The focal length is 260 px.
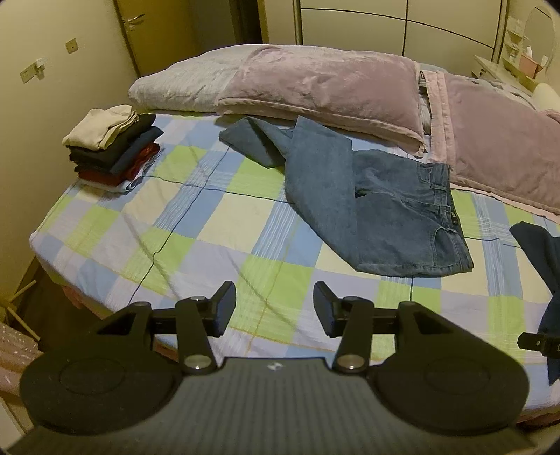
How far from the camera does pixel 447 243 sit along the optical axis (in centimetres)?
51.7

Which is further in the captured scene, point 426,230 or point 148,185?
point 148,185

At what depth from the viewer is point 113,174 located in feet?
2.179

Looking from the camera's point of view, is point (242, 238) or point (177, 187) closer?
point (242, 238)

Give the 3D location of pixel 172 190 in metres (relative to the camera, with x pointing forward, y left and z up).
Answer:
(0.722, 0.296, 0.109)

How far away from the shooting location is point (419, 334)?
6.9 cm

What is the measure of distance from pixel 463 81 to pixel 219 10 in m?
2.502

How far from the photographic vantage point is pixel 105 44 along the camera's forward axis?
133.4cm

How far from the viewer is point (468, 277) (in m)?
0.474

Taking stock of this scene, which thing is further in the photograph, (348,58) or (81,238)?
(348,58)

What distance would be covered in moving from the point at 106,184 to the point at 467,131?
1.152 metres

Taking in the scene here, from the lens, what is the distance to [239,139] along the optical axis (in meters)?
0.795

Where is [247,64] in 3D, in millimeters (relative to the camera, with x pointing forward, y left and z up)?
(844, 102, 606)

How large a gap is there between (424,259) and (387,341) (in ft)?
0.653

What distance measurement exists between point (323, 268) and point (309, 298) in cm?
7.1

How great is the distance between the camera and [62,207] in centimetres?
73.4

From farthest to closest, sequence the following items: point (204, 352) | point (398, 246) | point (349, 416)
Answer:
1. point (398, 246)
2. point (204, 352)
3. point (349, 416)

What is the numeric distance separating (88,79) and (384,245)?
6.926 ft

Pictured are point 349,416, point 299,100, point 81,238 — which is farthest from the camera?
point 299,100

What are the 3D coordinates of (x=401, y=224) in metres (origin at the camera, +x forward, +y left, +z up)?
(0.569, -0.298, 0.007)

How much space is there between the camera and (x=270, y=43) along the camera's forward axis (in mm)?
1901

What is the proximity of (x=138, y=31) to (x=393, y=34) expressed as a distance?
6.752 ft

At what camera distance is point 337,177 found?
676 mm
